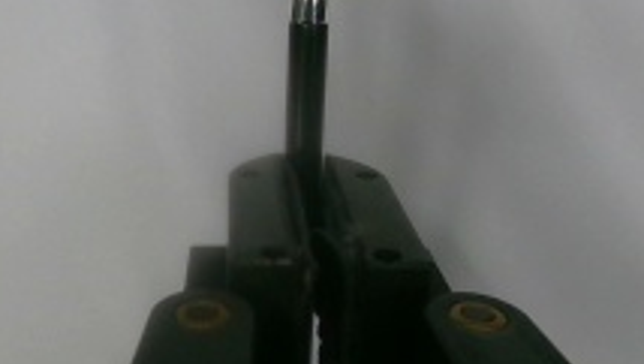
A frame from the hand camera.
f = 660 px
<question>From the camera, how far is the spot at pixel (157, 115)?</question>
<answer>Around 15.1 centimetres.</answer>
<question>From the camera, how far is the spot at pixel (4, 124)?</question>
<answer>Around 14.5 centimetres.</answer>
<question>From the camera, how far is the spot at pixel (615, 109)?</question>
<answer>Around 16.8 centimetres.</answer>
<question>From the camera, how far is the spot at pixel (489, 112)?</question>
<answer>Around 16.3 centimetres.</answer>
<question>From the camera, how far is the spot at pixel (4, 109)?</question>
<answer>Around 14.5 centimetres.</answer>
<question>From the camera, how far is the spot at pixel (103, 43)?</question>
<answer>Around 14.9 centimetres.</answer>
